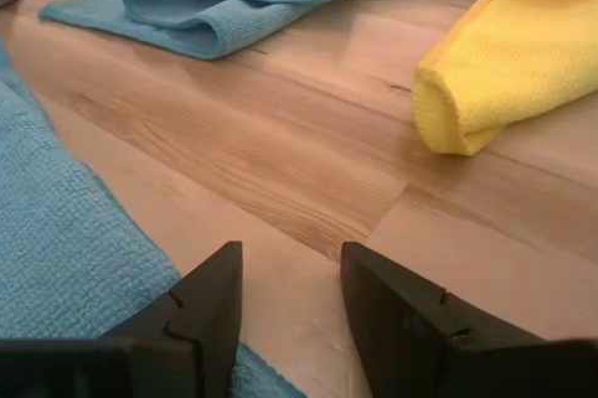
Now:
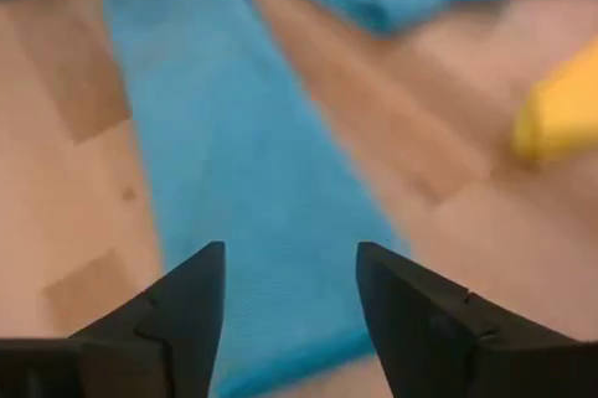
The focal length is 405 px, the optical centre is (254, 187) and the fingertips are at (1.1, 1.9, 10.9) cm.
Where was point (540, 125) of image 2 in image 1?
[451, 101]
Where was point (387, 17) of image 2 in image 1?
[220, 35]
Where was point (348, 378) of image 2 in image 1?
out of view
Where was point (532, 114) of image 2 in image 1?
[437, 87]
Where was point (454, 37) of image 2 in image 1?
[306, 53]
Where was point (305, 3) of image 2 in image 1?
[118, 43]
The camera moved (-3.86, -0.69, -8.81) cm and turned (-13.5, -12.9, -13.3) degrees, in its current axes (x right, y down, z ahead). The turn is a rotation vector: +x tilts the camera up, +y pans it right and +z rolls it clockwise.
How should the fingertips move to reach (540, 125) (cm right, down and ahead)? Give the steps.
In image 1: (451, 101)
Lens distortion: small
With the camera's turn undone = (451, 101) rotated by (13.5, 12.9, 13.3) degrees = (634, 44)
Disparity in x = 634 − 540 = 94 px
Pixels from centre = 634 − 254 = 380 px
Depth = (focal length × move right − pixels from centre × move ahead) ÷ disparity = (405 × (-3.86) − 380 × (-8.81)) ÷ 94 = (-1563.3 − (-3347.8)) ÷ 94 = 1784.5 ÷ 94 = 19.0 cm
Right of the camera ≈ 13.6 cm
Down from the camera ≈ -2.9 cm
From the fingertips = (right, down, depth) − fingertips = (13.6, -2.9, 19.0) − (1.1, 1.9, 10.9) = (12.5, -4.8, 8.1) cm
Between the fingers? no
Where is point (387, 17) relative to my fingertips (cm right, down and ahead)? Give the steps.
In image 1: (220, 35)
Lens distortion: small
With the camera's turn undone = (220, 35) rotated by (13.5, 12.9, 13.3) degrees = (367, -84)
Disparity in y = -84 − 17 = -101 px
Pixels from centre = -84 − 187 = -271 px
Depth = (focal length × move down − pixels from centre × move ahead) ÷ disparity = (405 × (-0.69) − (-271) × (-8.81)) ÷ (-101) = (-279.45 − 2387.51) ÷ (-101) = -2666.96 ÷ (-101) = 26.4 cm
Right of the camera = (x − centre x) × depth ÷ focal length = (387 − 254) × 26.4 ÷ 405 = 8.7 cm
Down from the camera = (y − centre y) × depth ÷ focal length = (17 − 187) × 26.4 ÷ 405 = -11.1 cm
From the fingertips = (right, down, depth) − fingertips = (8.7, -11.1, 26.4) − (1.1, 1.9, 10.9) = (7.6, -13.0, 15.5) cm
Between the fingers? no
